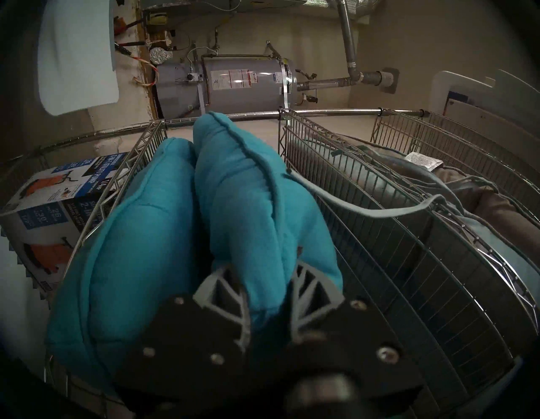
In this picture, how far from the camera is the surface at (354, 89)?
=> ~2.751 m
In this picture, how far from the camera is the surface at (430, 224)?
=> ~0.225 m
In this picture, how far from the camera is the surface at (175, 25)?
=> ~1.736 m
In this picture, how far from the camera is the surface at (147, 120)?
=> ~1.759 m
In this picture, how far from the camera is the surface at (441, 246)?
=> ~0.212 m
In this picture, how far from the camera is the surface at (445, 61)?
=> ~1.453 m
